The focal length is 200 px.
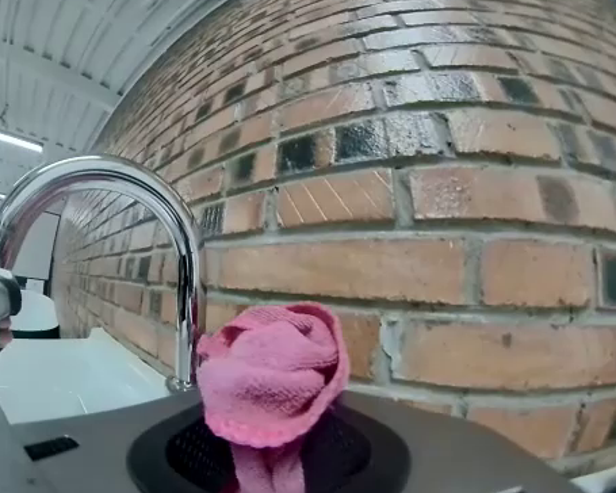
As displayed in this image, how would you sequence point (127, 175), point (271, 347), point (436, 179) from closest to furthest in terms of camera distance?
point (271, 347) < point (127, 175) < point (436, 179)

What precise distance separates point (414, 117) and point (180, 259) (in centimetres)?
24.1

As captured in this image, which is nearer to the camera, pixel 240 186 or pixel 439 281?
pixel 439 281

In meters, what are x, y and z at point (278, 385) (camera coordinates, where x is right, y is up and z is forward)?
(-0.009, -0.050, 0.062)

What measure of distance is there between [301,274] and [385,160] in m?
0.128

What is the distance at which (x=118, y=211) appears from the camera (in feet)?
1.379

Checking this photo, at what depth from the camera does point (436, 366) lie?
12.5 cm

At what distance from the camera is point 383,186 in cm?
17.6

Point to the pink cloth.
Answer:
(271, 371)

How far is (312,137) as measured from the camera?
21.7 cm

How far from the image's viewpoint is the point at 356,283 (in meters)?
0.164

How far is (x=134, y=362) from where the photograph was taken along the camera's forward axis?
0.773 ft

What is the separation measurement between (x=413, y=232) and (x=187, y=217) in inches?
6.62

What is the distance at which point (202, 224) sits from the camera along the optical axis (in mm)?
252

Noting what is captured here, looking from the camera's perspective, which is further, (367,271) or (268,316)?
(367,271)

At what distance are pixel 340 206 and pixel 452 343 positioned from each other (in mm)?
141

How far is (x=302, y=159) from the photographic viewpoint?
0.702 feet

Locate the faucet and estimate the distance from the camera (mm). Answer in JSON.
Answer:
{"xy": [114, 179], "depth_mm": 88}

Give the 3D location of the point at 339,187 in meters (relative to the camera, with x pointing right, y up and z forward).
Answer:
(0.029, 0.054, 0.191)
